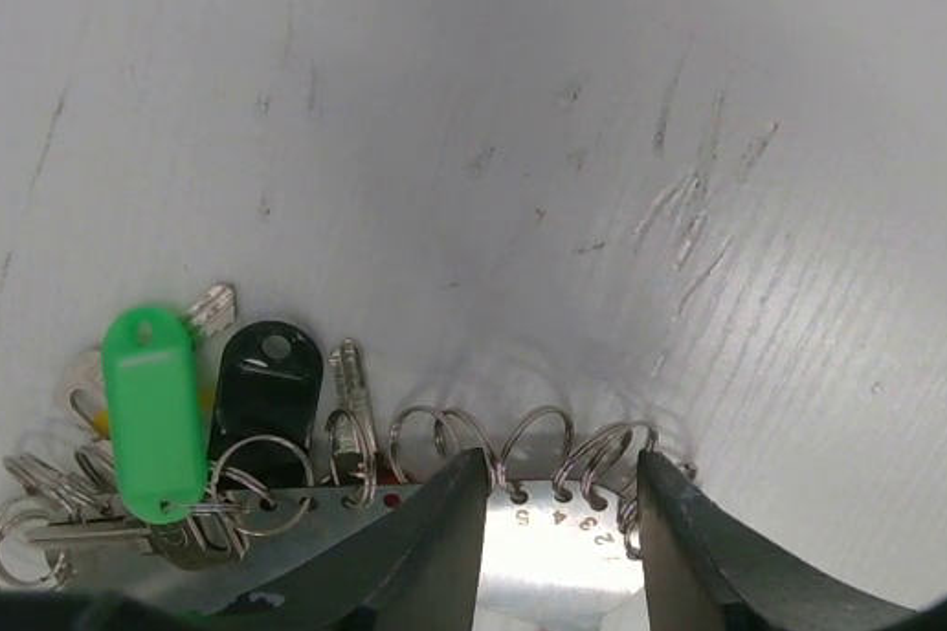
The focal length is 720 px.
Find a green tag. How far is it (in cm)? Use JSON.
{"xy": [155, 395], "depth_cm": 15.7}
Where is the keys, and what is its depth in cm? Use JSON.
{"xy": [138, 531], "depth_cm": 17.2}
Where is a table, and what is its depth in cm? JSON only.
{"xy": [802, 202], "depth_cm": 14.4}
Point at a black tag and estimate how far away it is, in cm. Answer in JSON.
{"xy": [267, 386], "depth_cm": 16.1}
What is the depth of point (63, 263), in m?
0.15
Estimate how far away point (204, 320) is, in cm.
15.7
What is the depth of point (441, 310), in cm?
15.5
